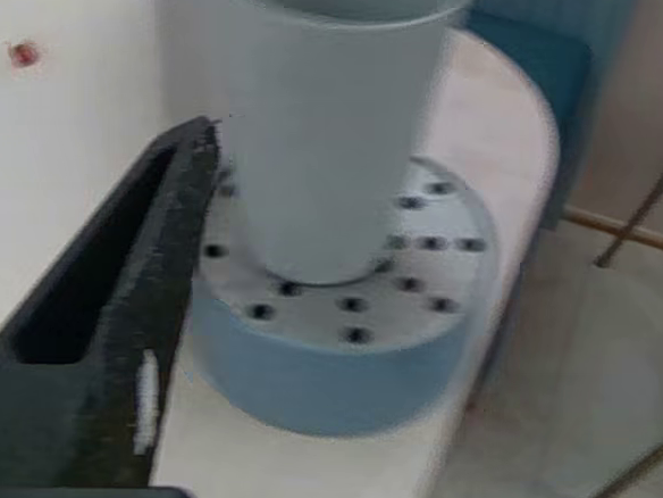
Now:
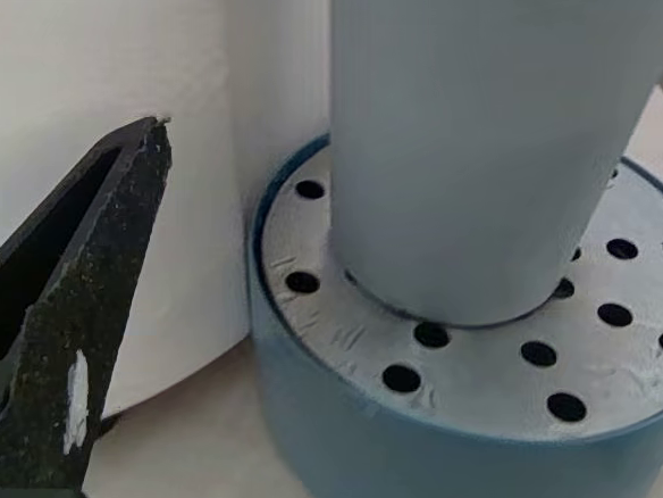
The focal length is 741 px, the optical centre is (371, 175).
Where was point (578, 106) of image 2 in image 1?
[356, 159]
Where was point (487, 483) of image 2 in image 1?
[311, 378]
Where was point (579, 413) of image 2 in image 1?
[368, 338]
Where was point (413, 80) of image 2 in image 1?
[261, 141]
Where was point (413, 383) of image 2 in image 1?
[270, 315]
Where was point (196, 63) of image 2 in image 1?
[150, 118]
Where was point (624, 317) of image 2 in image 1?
[420, 285]
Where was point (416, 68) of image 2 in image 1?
[261, 135]
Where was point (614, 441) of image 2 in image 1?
[384, 357]
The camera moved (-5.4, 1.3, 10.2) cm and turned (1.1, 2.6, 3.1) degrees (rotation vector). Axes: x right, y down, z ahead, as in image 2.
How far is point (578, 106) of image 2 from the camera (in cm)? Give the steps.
In image 1: (356, 159)
Lens distortion: small
With the camera's turn undone = (356, 159) rotated by (-1.1, -2.6, -3.1) degrees = (322, 175)
Shift in x = 322 - 578 = -256 px
Pixels from centre = 322 - 371 = -49 px
Depth = (focal length * move right - pixels from centre * move ahead) / shift = (741 * (-5.4) - (-49) * 10.2) / (-256) = (-4001.4 - (-499.8)) / (-256) = -3501.6 / (-256) = 13.7 cm
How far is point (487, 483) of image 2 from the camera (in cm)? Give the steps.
In image 1: (311, 378)
Lens distortion: small
With the camera's turn undone = (311, 378) rotated by (-1.1, -2.6, -3.1) degrees = (288, 398)
Shift in x = 288 - 487 = -199 px
Pixels from centre = 288 - 371 = -83 px
Depth = (focal length * move right - pixels from centre * move ahead) / shift = (741 * (-5.4) - (-83) * 10.2) / (-199) = (-4001.4 - (-846.6)) / (-199) = -3154.8 / (-199) = 15.9 cm
